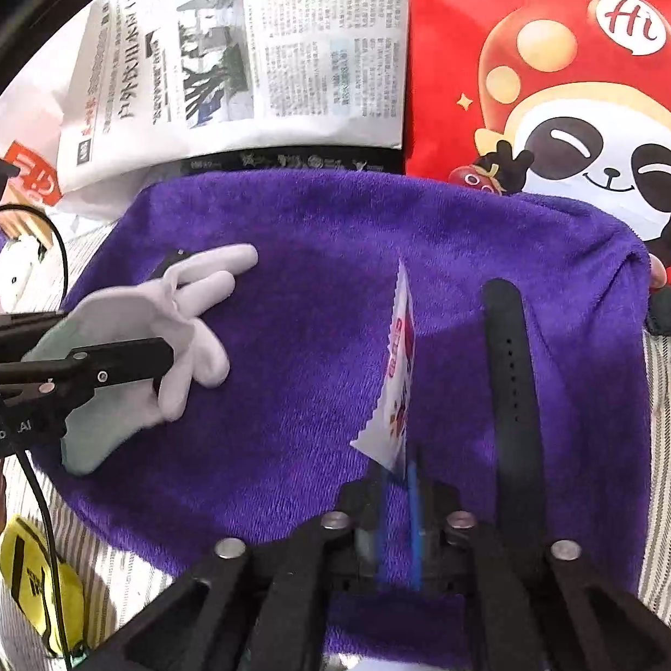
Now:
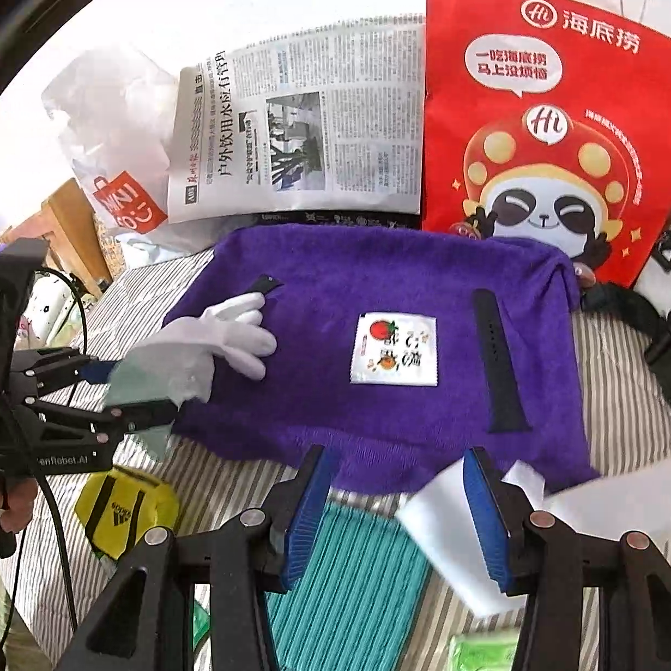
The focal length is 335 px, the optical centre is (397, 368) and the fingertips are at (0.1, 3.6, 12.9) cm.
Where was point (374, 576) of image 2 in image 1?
out of view
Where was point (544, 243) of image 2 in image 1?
[607, 214]
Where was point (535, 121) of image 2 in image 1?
[611, 15]
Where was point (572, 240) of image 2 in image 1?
[648, 217]
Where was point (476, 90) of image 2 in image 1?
out of view
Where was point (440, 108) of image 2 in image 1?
out of view
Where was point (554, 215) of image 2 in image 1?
[628, 172]
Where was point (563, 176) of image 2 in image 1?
[653, 112]
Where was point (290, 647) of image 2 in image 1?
out of view
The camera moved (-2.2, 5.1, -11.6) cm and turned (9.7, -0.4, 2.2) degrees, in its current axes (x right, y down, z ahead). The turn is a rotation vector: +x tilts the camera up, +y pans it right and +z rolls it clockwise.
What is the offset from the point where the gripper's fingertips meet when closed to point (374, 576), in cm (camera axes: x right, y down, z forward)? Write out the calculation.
In image 1: out of view, so can't triangulate
Depth by eye ≈ 15.9 cm
Right of the camera ≈ -1.3 cm
Down from the camera ≈ 11.5 cm
From the fingertips = (right, down, depth) − fingertips = (-1.3, 11.5, 15.9) − (0.1, 3.6, 12.9) = (-1.4, 7.9, 3.0) cm
Between the fingers? no
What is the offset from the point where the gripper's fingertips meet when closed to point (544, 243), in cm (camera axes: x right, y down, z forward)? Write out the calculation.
In image 1: (607, 214)
Lens distortion: too large to triangulate
Depth by eye ≈ 26.7 cm
Right of the camera ≈ 13.3 cm
Down from the camera ≈ -11.3 cm
From the fingertips = (right, down, depth) − fingertips = (13.3, -11.3, 26.7) − (0.1, 3.6, 12.9) = (13.2, -14.9, 13.8) cm
Between the fingers? no
